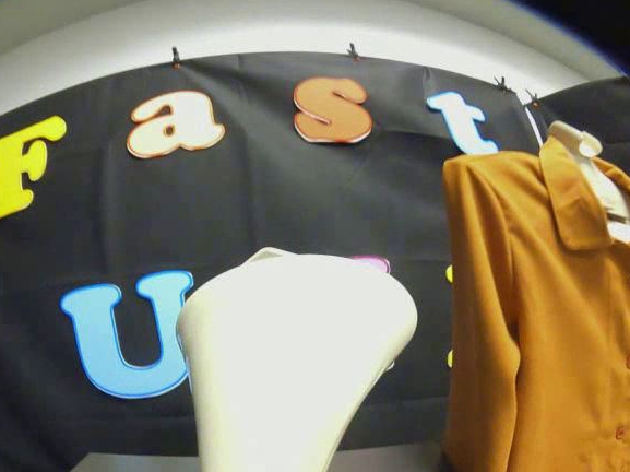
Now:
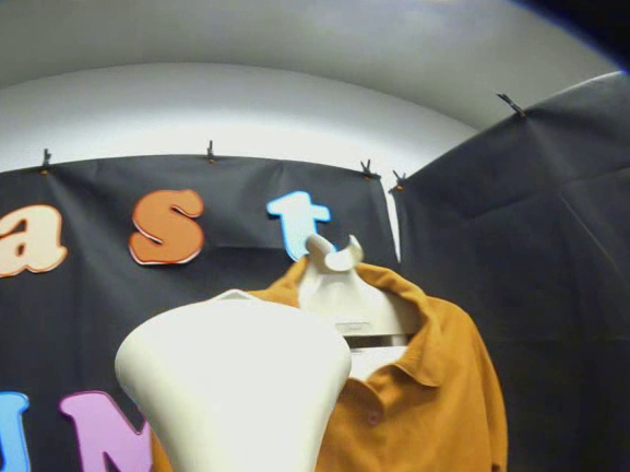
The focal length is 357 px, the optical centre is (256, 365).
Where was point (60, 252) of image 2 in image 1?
[218, 130]
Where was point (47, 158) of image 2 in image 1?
[177, 55]
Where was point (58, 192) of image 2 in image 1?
[200, 81]
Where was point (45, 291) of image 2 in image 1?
[205, 167]
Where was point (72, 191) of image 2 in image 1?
[216, 79]
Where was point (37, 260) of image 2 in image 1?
[192, 138]
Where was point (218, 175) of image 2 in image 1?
[370, 70]
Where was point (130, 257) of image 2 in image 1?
[297, 135]
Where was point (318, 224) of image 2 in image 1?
[475, 122]
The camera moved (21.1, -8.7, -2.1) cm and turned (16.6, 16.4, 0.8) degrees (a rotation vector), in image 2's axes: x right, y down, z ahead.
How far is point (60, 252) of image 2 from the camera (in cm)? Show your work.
In image 1: (218, 130)
Lens distortion: too large to triangulate
Depth by eye: about 80.7 cm
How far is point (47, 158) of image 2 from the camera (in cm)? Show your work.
In image 1: (177, 55)
Lens distortion: too large to triangulate
Depth by eye: about 79.1 cm
